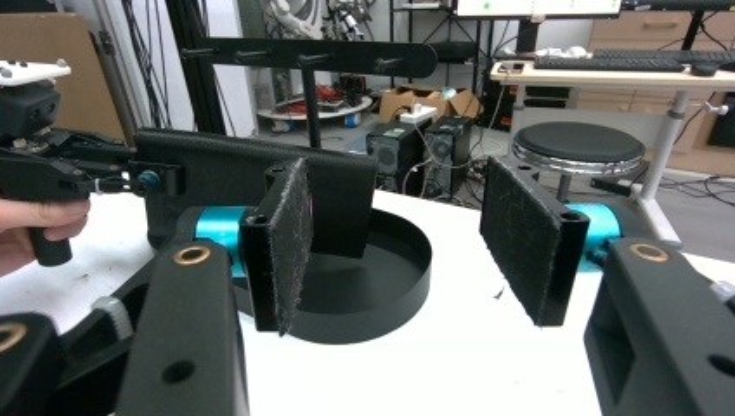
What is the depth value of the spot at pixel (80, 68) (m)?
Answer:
1.620 metres
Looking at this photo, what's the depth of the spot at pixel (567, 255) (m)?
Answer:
0.078 metres
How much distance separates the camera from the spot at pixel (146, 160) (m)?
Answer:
0.292 metres
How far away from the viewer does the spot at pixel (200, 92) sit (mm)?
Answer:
1378 millimetres
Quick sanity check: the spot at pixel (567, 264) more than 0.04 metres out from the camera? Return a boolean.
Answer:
True
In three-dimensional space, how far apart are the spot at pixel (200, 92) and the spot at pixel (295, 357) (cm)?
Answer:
135.5 centimetres
